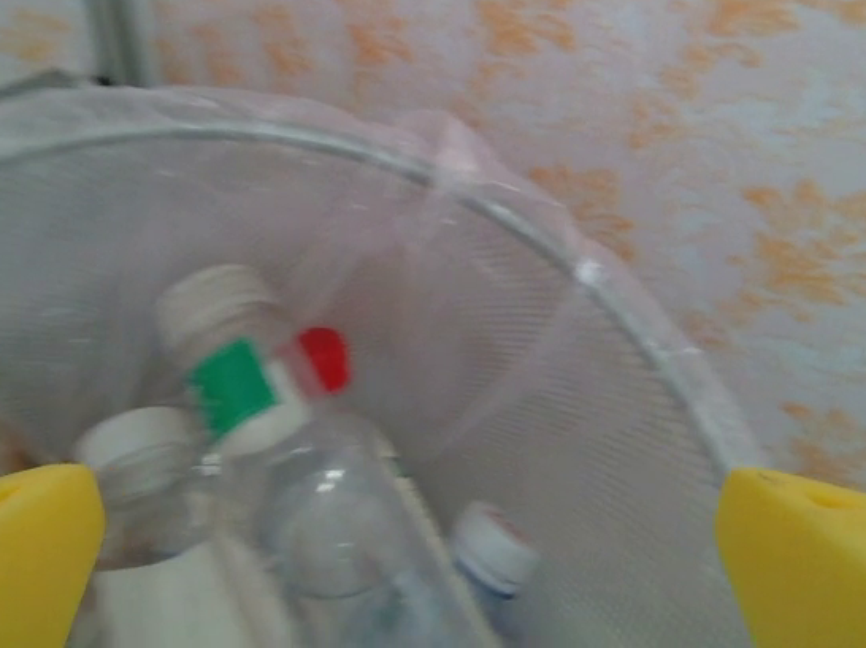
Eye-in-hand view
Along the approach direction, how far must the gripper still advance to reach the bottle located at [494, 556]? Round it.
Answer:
approx. 0.09 meters
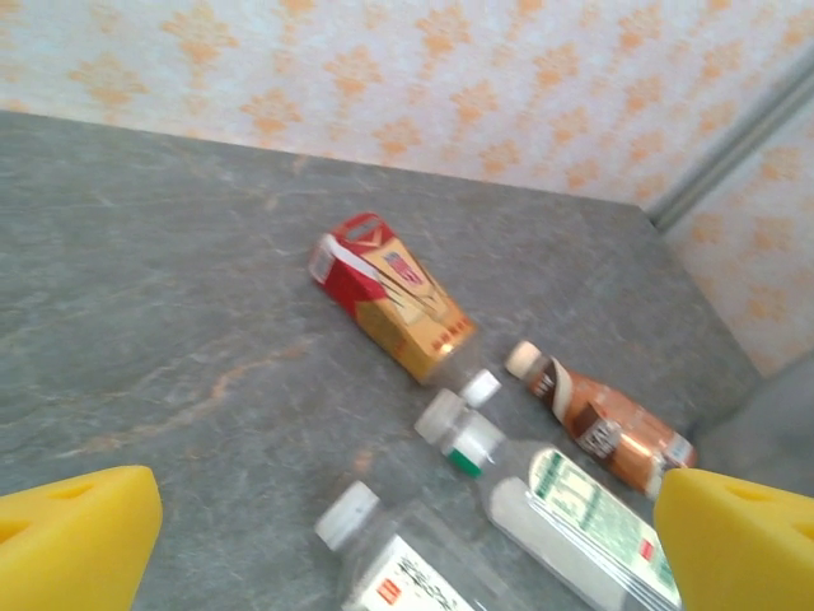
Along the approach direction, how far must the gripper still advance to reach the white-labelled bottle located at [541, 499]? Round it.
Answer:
approx. 0.17 meters
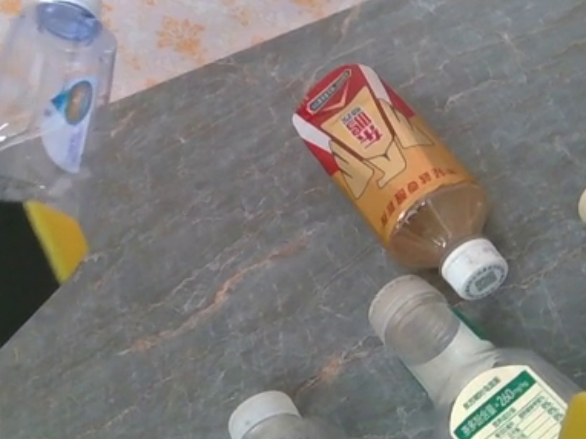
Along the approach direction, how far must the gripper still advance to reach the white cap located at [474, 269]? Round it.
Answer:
approx. 0.19 meters
